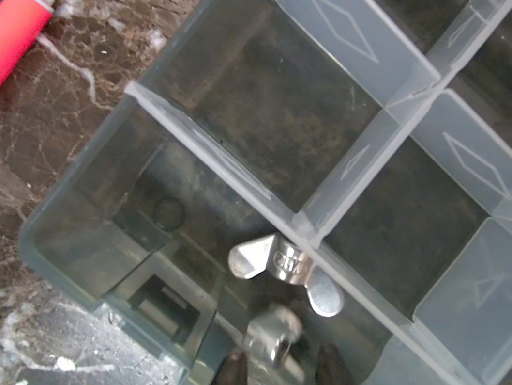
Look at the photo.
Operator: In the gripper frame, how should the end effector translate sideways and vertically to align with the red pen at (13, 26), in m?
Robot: left: 0.113 m, up: 0.079 m
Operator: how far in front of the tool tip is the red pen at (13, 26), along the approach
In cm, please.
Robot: roughly 9.2 cm
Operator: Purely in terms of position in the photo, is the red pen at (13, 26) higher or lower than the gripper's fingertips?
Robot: higher
